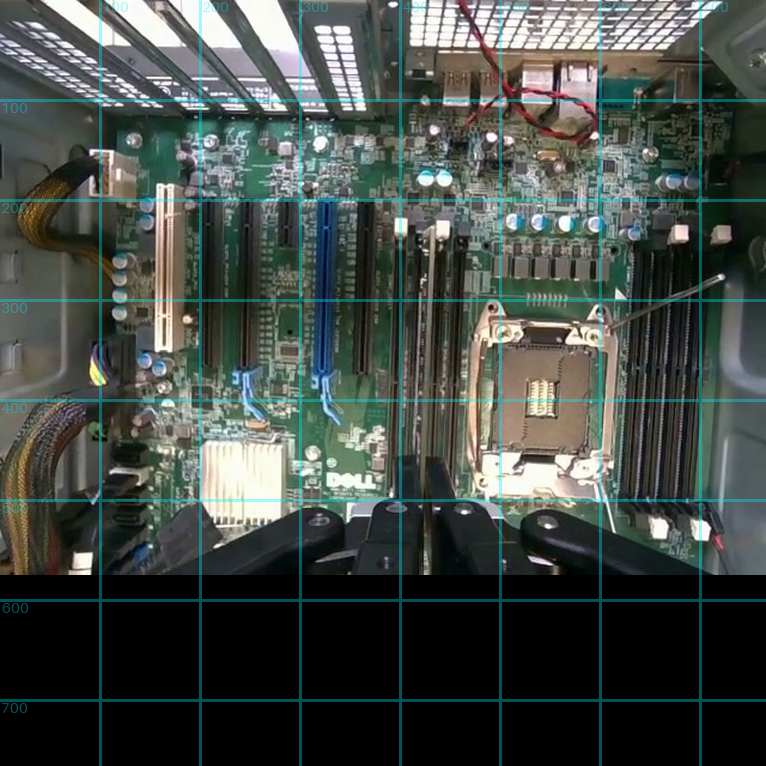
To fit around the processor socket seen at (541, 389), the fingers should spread 7.8 centimeters.
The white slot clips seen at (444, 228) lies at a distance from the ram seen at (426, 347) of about 6.3 centimeters.
